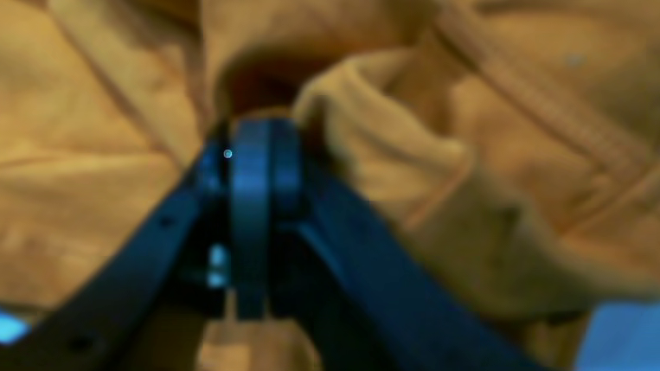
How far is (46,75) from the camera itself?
0.449 feet

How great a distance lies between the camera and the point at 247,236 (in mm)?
86

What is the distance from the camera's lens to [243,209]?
0.085 meters

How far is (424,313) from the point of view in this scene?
0.066 meters

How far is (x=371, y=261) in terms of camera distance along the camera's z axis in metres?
0.074

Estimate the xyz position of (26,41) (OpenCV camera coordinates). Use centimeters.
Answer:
(-9.5, -4.5, 13.6)

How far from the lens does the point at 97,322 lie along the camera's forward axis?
0.057m

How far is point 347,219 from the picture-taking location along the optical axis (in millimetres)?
82

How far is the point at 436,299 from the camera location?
0.068 metres

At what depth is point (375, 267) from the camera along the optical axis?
0.073 metres
